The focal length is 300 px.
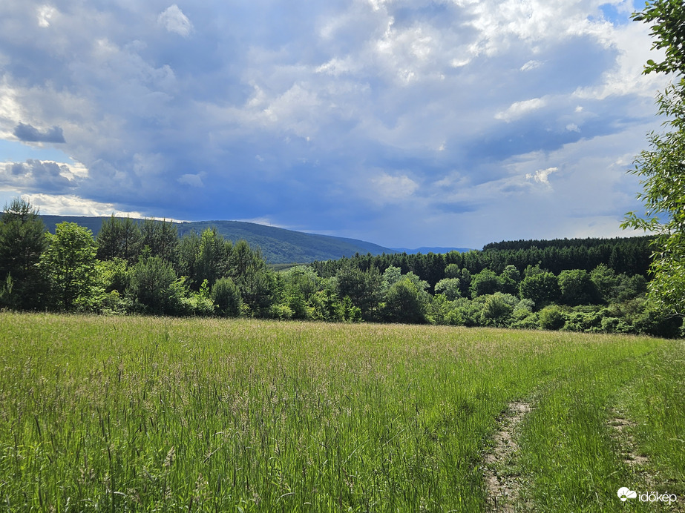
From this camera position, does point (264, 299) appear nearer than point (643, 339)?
No

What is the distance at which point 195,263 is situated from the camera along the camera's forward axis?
56438 millimetres

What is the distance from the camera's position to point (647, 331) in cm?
4450

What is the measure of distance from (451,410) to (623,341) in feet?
68.0

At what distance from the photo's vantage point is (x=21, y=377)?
17.0 ft

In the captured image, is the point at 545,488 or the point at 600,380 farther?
the point at 600,380

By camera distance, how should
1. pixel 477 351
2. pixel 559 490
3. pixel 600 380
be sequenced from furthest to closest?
pixel 477 351 → pixel 600 380 → pixel 559 490

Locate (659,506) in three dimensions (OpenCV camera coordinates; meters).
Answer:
(3.39, 2.68, 3.21)

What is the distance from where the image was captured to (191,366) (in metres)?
6.47

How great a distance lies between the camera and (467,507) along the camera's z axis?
3164mm

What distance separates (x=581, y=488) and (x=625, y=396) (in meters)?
5.28

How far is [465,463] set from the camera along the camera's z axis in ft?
13.0

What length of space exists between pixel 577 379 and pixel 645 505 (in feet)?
21.6

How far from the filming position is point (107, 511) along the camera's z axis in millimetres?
2439

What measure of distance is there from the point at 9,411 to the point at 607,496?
727cm

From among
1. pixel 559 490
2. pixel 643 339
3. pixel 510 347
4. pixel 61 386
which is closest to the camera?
pixel 559 490

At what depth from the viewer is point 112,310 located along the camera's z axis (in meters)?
32.6

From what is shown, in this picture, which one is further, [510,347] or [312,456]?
[510,347]

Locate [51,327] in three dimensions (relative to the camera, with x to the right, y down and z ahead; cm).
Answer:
(-1003, 244, 1033)

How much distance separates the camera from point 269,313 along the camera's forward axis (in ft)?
157

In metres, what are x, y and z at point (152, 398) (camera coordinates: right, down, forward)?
(-2.94, 2.20, 4.63)

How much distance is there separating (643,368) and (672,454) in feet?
26.8

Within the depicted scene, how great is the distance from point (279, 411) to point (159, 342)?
6563 millimetres
